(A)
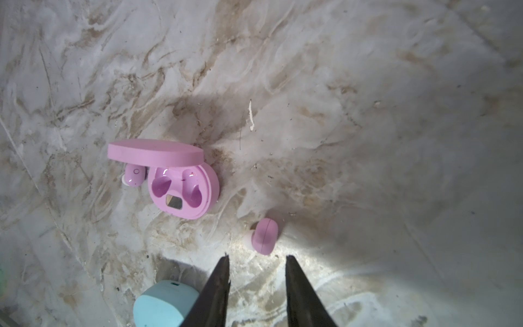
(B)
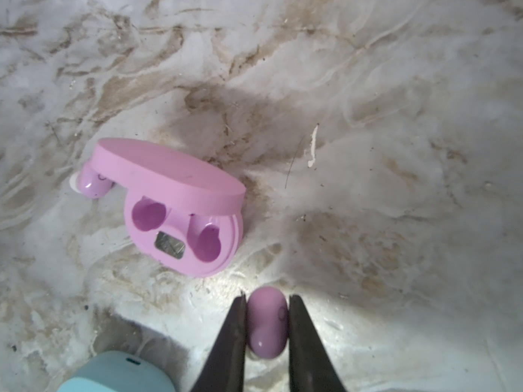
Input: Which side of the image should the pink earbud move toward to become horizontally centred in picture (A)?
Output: Right.
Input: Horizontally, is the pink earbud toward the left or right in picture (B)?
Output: Left.
